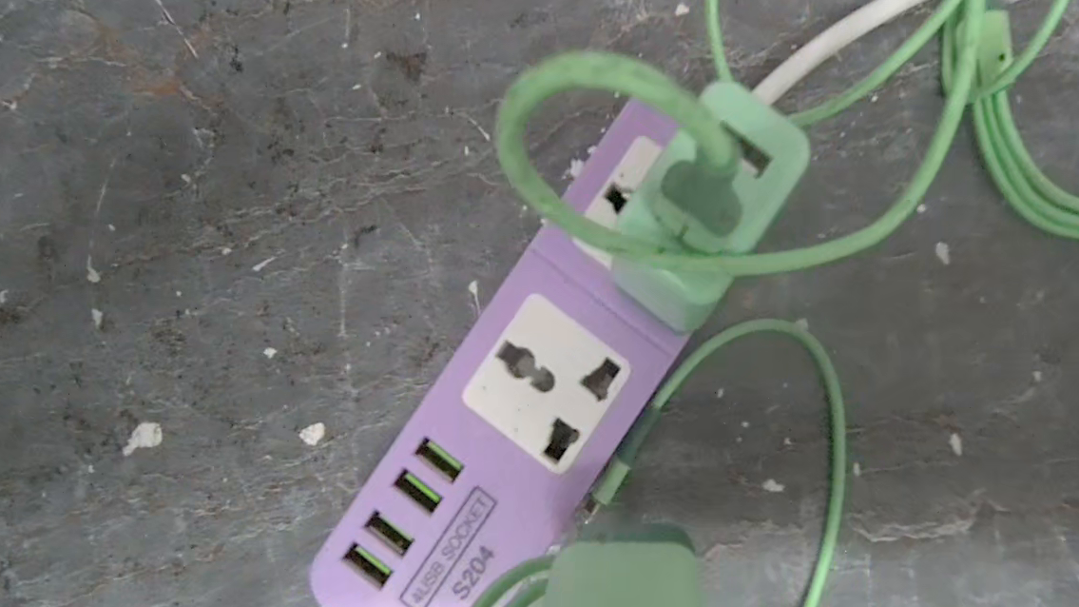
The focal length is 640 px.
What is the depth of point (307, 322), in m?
0.200
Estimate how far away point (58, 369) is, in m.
0.199
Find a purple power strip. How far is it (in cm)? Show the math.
Location: (434, 535)
Opposite edges: (419, 406), (576, 513)
Size in the image = √((576 − 419)² + (513 − 406)²) = 190 px
Physical size ≈ 4.9 cm
Distance = focal length × physical size ÷ size in the image = 640 × 4.9 ÷ 190 = 16.5 cm
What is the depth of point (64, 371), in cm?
19.9
